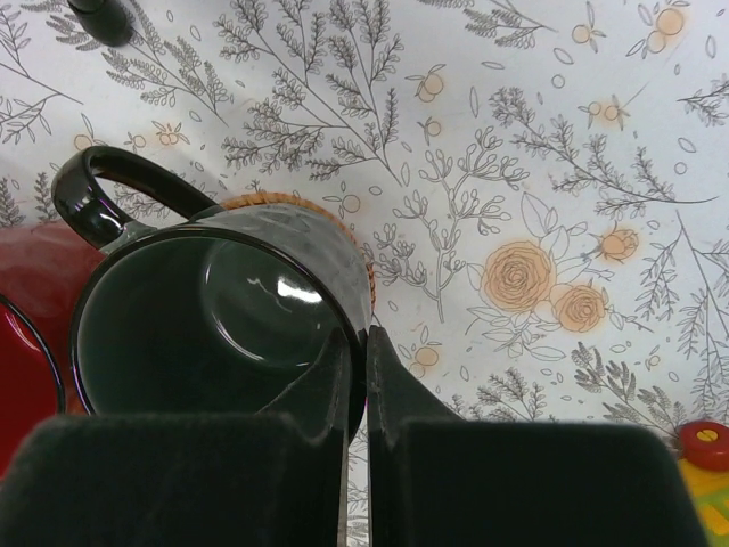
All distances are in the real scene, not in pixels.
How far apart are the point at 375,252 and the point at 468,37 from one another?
4.41 inches

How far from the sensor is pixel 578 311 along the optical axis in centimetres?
24.5

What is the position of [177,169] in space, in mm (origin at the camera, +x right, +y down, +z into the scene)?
(-93, -54, 221)

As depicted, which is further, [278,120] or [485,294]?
[485,294]

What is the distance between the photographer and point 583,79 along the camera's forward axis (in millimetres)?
215

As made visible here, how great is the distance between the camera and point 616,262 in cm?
23.8

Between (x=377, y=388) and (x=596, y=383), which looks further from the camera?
(x=596, y=383)

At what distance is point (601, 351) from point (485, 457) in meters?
0.25

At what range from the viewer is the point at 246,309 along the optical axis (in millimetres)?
193

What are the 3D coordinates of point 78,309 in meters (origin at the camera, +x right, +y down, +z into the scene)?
(-0.085, 0.009, 0.131)

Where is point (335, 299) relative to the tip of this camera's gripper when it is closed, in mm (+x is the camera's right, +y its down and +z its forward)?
(-7, -13, -26)

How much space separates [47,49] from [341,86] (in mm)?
138

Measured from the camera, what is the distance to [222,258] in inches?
7.34

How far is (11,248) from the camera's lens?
16.3cm

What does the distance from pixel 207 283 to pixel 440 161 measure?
0.410ft

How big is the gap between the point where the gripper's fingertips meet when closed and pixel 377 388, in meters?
0.06

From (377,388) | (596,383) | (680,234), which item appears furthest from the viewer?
(596,383)

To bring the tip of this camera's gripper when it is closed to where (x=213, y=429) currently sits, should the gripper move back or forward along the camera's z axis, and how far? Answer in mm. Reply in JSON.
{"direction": "back", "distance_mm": 116}

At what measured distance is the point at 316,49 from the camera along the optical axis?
209mm

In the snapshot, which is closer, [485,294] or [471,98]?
[471,98]

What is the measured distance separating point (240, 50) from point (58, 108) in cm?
9.3

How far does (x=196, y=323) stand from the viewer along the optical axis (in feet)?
0.60

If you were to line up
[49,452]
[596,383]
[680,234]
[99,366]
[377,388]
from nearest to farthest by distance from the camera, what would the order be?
[49,452] < [377,388] < [99,366] < [680,234] < [596,383]

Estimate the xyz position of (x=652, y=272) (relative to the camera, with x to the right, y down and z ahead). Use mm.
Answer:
(155, -3, 240)

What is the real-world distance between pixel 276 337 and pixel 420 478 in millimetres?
172

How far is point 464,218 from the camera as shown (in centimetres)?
23.1

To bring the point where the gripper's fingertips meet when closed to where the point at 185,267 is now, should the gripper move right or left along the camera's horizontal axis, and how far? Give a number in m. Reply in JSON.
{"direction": "left", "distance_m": 0.069}
